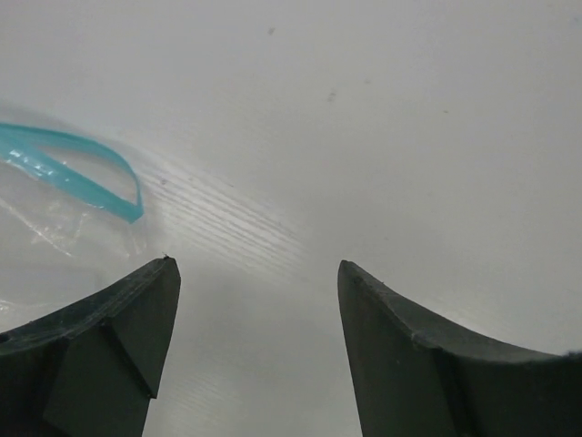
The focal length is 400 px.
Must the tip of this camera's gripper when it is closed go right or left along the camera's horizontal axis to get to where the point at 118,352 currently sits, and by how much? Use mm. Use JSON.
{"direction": "left", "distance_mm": 29}

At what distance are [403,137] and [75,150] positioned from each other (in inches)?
10.45

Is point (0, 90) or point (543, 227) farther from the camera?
point (543, 227)

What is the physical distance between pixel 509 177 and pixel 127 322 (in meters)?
0.361

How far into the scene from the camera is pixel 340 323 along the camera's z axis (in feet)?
1.041

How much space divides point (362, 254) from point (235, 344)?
12.4cm

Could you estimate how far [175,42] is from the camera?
0.313 metres

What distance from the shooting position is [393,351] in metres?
0.083

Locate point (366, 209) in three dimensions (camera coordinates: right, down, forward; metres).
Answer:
(0.062, -0.007, 0.332)

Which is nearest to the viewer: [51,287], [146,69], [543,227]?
[51,287]

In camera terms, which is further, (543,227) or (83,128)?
(543,227)

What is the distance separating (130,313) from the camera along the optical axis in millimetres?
102

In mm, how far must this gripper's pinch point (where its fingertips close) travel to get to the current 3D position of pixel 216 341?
171

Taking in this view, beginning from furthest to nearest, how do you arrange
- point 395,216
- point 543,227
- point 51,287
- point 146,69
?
point 543,227 > point 395,216 > point 146,69 > point 51,287

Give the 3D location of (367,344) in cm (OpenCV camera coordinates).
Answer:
(2.0, 3.3, 10.3)

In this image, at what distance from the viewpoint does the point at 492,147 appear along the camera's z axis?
36.3 centimetres

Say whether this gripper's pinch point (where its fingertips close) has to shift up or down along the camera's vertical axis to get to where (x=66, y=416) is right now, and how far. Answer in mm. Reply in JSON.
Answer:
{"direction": "down", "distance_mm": 19}

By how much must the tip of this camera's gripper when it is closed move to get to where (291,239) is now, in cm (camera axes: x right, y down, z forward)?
(1.3, -0.1, 16.7)

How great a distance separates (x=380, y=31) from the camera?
352 millimetres

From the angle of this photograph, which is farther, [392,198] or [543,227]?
[543,227]

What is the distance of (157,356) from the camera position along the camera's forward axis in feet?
0.422

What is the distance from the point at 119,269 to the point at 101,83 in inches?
5.69

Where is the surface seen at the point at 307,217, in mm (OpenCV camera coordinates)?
(13, -1, 321)

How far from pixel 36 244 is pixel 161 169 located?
4.13 inches

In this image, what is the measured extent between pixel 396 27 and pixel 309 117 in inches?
4.69

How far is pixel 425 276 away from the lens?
0.337 metres

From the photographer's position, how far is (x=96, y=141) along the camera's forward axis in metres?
0.292
